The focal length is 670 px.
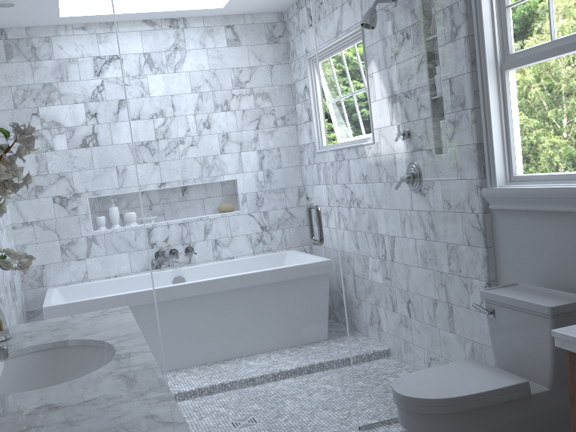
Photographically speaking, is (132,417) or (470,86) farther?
(470,86)

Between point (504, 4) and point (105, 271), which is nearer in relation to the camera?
point (504, 4)

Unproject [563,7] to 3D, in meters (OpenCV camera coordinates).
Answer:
(5.60, -4.23, 14.01)

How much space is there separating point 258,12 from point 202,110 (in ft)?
4.95

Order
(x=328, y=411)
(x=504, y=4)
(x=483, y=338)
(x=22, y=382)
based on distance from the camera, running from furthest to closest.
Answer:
(x=483, y=338)
(x=328, y=411)
(x=504, y=4)
(x=22, y=382)

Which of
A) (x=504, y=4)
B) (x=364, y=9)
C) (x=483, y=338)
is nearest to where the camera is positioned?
(x=504, y=4)

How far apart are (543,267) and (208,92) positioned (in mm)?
5141

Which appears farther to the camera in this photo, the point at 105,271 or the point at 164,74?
the point at 164,74

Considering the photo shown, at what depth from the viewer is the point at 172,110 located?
7.17 metres

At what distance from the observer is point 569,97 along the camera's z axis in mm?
13743

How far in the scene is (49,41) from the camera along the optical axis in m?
7.32

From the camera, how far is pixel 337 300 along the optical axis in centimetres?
660

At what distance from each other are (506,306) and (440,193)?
3.33 metres

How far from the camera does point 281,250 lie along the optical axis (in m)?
6.89

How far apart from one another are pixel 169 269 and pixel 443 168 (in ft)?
9.05

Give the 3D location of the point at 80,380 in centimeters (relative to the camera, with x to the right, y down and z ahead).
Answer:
(-51, 41, 162)

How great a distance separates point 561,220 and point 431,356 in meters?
3.25

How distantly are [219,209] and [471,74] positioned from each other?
4115mm

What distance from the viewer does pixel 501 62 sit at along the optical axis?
9.91 feet

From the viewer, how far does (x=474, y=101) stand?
3.11 m

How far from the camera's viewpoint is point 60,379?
2016mm

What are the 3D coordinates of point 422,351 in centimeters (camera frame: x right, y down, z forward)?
(116, 117, 577)

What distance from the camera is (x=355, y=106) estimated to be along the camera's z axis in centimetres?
704
